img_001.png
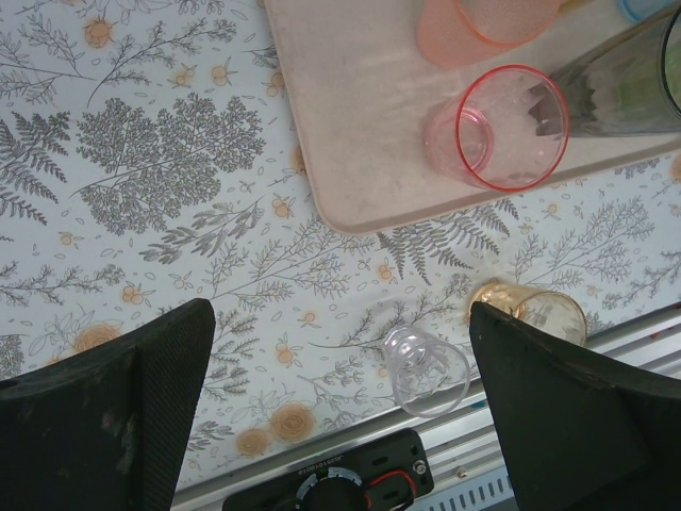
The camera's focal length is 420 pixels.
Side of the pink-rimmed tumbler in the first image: right.
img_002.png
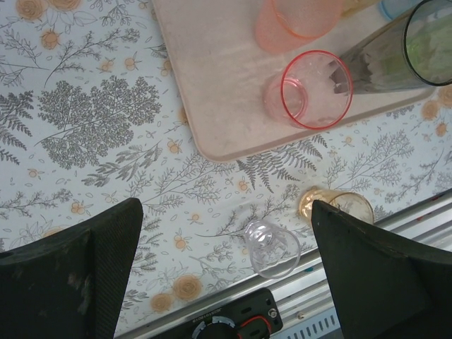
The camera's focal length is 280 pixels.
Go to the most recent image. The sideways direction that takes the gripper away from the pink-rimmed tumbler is left.
